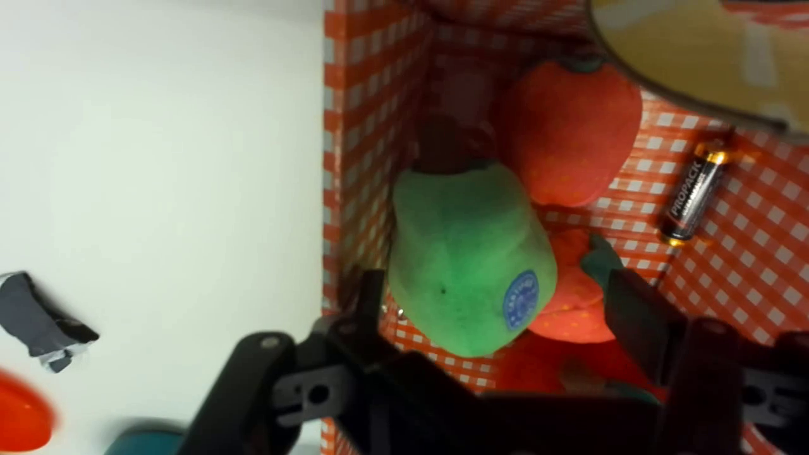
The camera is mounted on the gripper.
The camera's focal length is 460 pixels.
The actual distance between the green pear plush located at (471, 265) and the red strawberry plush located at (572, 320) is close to 69 mm.
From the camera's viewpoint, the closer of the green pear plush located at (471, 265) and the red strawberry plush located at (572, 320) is the green pear plush.
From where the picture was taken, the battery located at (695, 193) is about 199 mm away.
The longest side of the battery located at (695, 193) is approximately 48 mm.
